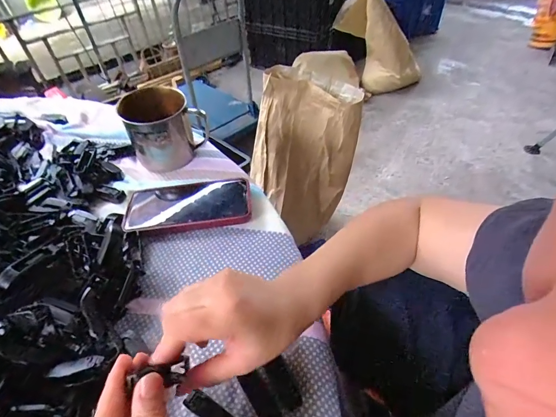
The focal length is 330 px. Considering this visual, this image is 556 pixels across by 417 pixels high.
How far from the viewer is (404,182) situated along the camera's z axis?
1701mm

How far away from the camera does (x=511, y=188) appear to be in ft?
5.368

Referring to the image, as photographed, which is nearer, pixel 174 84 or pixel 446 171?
pixel 446 171

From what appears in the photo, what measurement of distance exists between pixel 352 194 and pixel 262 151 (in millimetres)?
617

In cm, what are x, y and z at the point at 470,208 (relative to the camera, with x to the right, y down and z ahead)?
(19.8, 0.0, 33.9)

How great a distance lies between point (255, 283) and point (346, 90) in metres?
0.844

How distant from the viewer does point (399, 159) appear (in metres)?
1.819

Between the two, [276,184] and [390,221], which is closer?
[390,221]

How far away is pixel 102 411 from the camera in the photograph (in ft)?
0.658

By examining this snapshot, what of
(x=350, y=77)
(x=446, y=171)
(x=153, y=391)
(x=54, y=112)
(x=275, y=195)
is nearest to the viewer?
(x=153, y=391)

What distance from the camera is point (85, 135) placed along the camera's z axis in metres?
0.561

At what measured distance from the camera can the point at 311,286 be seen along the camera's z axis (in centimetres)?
29.6

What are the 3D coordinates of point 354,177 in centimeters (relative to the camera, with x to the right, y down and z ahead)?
(38.8, -15.5, 168.6)

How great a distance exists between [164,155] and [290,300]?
0.319 metres

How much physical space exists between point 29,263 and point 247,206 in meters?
0.232

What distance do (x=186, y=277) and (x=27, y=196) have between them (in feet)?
0.879

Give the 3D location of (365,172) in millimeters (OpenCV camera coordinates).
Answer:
(461, -189, 1750)

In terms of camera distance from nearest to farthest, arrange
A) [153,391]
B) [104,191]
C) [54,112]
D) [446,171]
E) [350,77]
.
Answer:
[153,391]
[104,191]
[54,112]
[446,171]
[350,77]

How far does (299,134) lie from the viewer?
3.565ft

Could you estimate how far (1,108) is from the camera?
0.640m

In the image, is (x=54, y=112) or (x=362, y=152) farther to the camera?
(x=362, y=152)

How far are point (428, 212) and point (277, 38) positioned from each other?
2654mm

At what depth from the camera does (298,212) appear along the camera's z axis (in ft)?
4.235
